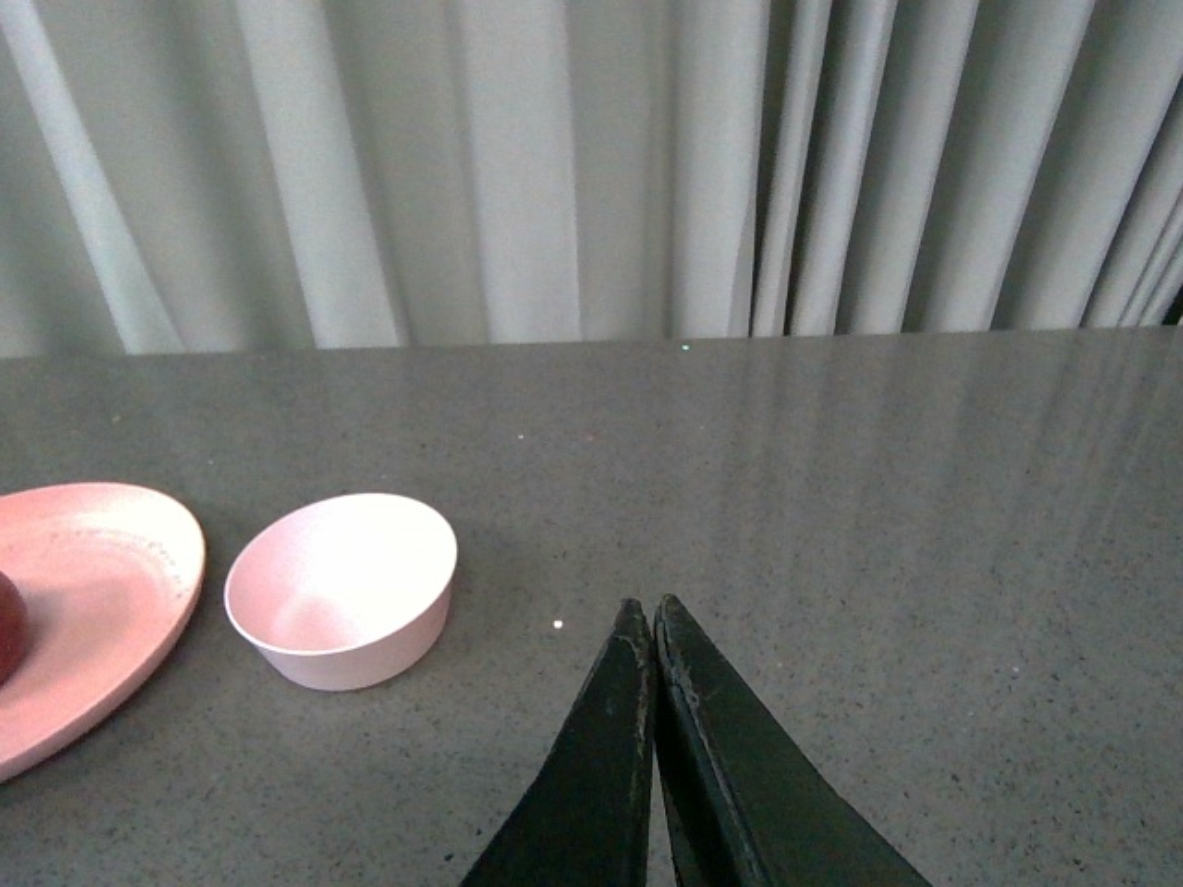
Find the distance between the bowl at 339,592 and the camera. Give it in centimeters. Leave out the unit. 42.4
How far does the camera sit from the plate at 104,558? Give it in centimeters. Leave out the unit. 45.1
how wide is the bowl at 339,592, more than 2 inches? yes
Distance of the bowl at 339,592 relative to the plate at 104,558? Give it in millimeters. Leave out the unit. 159
